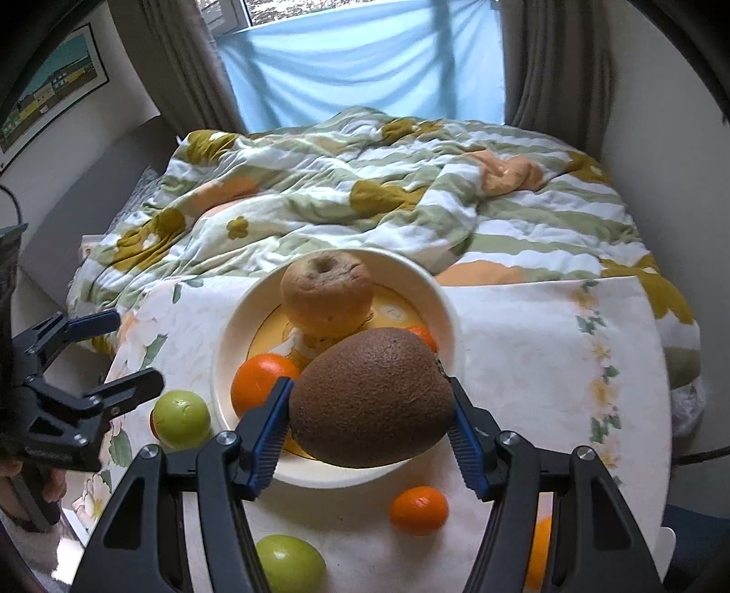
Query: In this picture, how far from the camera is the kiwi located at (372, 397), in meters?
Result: 0.085m
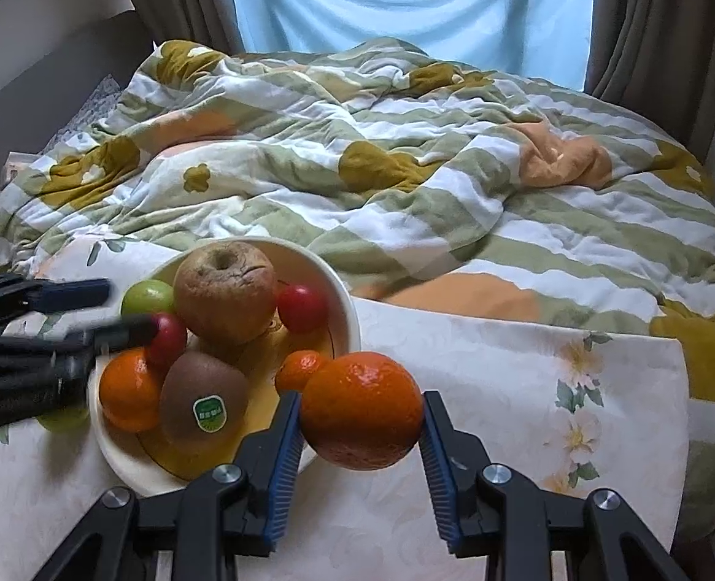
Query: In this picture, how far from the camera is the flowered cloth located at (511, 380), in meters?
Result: 0.227m
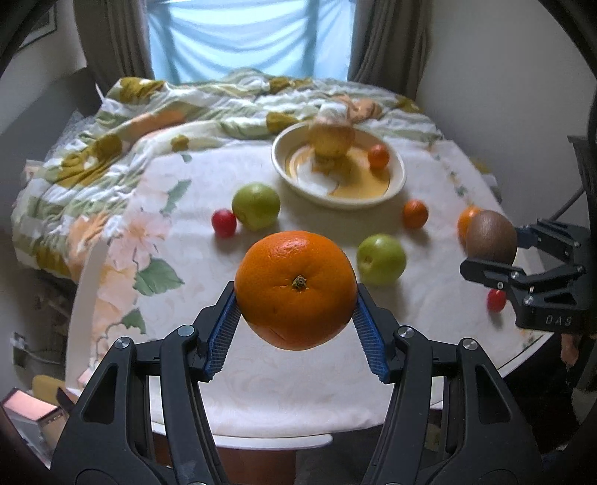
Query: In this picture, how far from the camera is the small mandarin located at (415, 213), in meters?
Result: 0.266m
